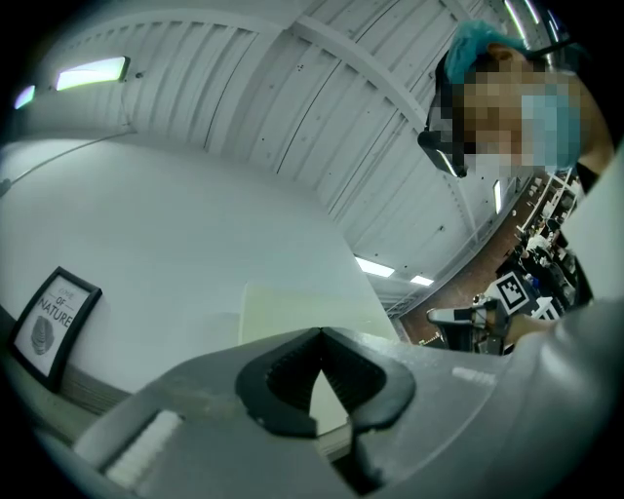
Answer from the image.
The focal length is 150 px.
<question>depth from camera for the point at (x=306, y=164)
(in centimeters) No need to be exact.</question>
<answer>130</answer>
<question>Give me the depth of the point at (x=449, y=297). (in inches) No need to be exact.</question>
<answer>132</answer>
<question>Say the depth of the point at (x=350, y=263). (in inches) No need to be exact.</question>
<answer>27</answer>
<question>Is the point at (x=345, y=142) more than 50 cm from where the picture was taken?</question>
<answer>Yes</answer>
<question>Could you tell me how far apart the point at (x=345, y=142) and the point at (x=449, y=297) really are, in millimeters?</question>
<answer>4876</answer>
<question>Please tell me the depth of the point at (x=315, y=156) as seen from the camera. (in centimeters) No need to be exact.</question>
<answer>127</answer>
